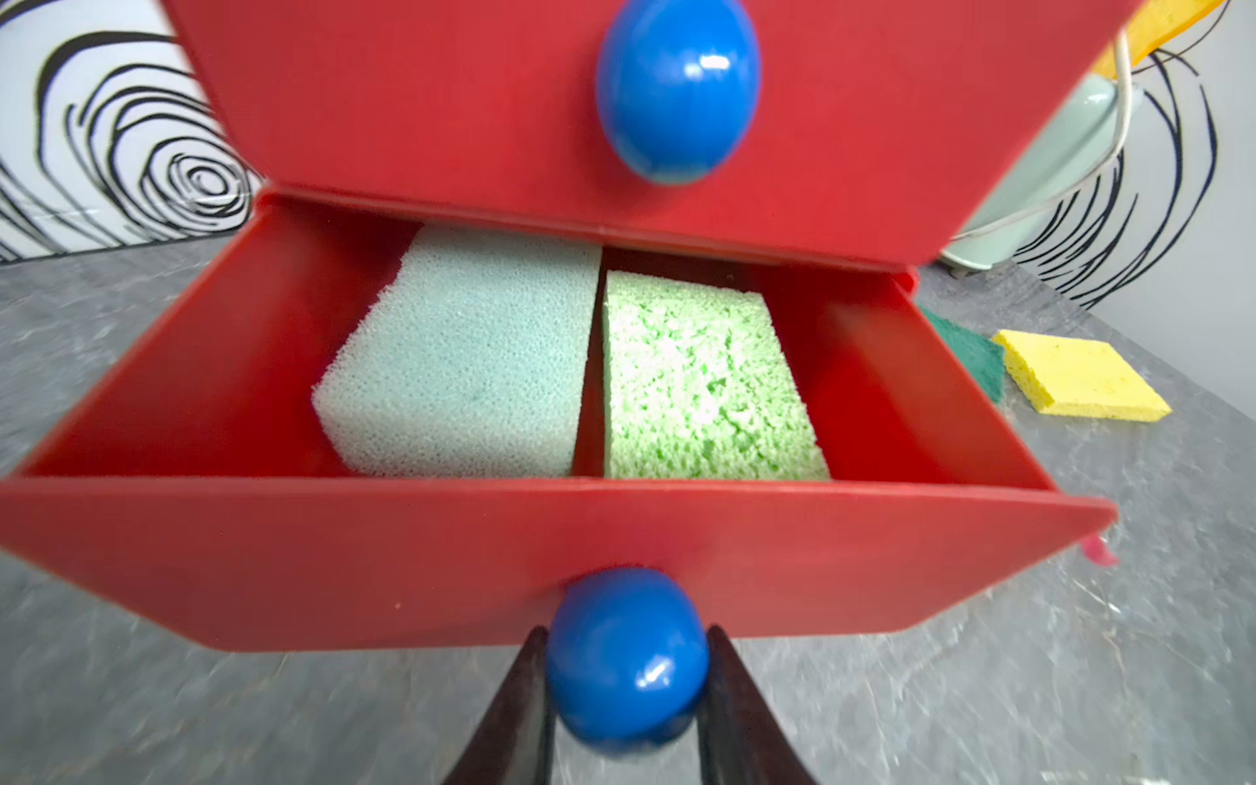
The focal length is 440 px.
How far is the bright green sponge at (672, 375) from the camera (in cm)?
15.5
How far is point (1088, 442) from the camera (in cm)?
34.0
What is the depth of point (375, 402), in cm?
11.7
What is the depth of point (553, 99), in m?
0.092
